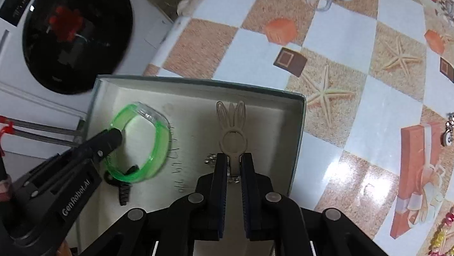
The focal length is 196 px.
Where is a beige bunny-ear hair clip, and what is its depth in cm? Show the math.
Pixel: (232, 131)
Edge pixels: (218, 141), (246, 140)
Apparent span = sqrt((246 - 218)^2 + (141 - 140)^2) = 28 px
Physical span ≈ 2.0 cm
Depth = focal length * physical span / apparent span = 196 * 2.0 / 28 = 14.0 cm
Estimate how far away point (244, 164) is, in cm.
10.5
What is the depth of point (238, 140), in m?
0.138
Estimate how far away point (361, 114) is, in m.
0.129
